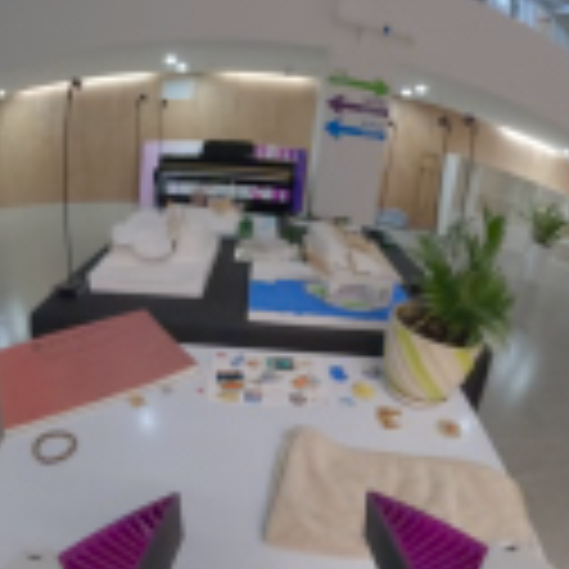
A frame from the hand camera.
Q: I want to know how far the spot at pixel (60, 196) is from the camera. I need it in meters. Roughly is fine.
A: about 5.6 meters
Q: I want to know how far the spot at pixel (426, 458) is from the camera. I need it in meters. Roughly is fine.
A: about 0.5 meters
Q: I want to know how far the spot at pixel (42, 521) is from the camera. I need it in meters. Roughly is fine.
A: about 0.4 meters
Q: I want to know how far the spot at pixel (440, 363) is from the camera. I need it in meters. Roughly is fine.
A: about 0.6 meters
